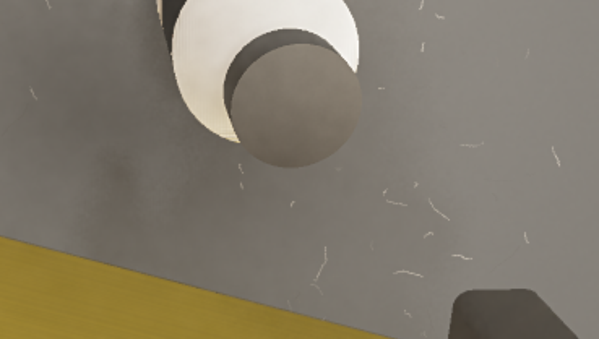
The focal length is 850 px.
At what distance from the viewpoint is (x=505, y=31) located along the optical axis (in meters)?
0.332

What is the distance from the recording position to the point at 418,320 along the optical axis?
1.248ft

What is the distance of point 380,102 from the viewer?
0.334 m

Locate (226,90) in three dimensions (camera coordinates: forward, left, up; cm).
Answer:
(20.0, 1.7, 1.9)

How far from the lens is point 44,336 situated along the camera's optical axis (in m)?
0.492

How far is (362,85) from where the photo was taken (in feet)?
1.080

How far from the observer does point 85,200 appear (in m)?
0.324

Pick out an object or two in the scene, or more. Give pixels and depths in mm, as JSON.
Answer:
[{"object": "bottle", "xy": [258, 44], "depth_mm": 196}]

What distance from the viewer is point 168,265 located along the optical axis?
344 millimetres

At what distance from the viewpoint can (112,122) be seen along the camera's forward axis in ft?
1.028
